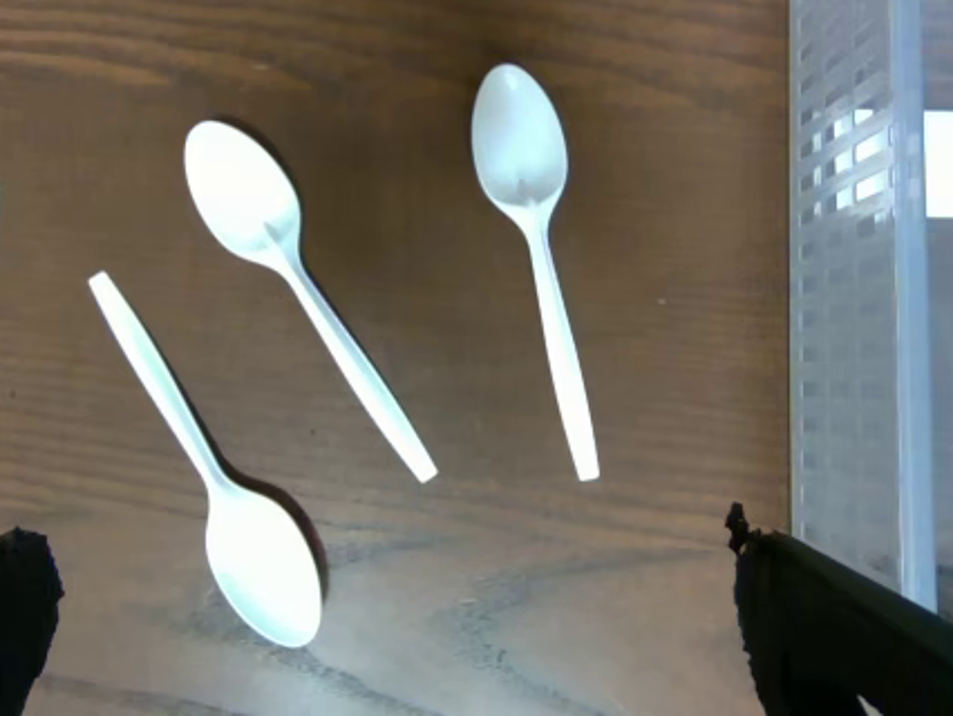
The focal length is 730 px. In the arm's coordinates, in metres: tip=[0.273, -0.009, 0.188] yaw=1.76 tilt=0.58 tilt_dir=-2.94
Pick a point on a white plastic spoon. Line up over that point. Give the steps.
White plastic spoon: pixel (520, 144)
Spot straight below the gripper: (390, 458)
Error right in the image ≈ 0.052 m
Error up in the image ≈ 0.127 m
Image right, in the arm's axes = (cos(yaw), sin(yaw)) = (cos(1.76), sin(1.76)) = (-0.188, 0.982)
Image up, in the arm's axes = (-sin(yaw), cos(yaw)) = (-0.982, -0.188)
Move = error right · image right + error up · image up = 0.052 · (-0.188, 0.982) + 0.127 · (-0.982, -0.188) = (-0.134, 0.027) m
Goal = tip + move = (0.273, -0.009) + (-0.134, 0.027) = (0.139, 0.018) m
Distance to move = √((-0.134)² + 0.027²) = 0.137 m
Lined up before moving (within 0.02 m)? 0.137 ≥ 0.02, so no
